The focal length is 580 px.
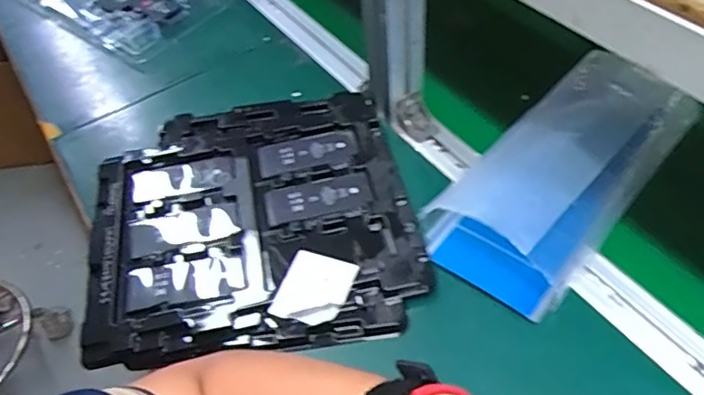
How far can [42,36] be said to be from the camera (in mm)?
748

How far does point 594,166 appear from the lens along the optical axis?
1.511ft

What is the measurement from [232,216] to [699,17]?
366 millimetres

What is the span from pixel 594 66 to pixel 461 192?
0.216 m

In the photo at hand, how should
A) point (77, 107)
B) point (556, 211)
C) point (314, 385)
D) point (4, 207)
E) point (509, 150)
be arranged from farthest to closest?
point (4, 207) → point (77, 107) → point (509, 150) → point (556, 211) → point (314, 385)

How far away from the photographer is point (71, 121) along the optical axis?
610mm

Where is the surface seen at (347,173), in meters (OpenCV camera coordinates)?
(-0.005, -0.021, 0.522)

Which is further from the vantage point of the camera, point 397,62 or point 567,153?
point 397,62

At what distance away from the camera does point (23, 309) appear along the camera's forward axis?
1.173m

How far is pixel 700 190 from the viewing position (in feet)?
1.663

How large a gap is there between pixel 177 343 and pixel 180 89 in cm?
32.0

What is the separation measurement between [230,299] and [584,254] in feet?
0.906

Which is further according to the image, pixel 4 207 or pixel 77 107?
pixel 4 207

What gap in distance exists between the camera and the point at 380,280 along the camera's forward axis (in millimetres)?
450

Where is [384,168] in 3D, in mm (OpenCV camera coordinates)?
(29, -26, 515)

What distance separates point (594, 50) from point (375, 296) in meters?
0.344

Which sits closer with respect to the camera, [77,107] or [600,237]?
[600,237]

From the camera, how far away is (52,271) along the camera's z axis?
56.19 inches

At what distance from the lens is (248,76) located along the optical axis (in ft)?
2.136

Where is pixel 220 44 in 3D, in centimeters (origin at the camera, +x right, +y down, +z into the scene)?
(-15.7, -18.2, 68.0)

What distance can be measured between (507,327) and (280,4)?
506 mm

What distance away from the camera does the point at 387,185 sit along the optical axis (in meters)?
0.502

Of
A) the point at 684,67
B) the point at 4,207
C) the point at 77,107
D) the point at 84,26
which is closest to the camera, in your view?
the point at 684,67
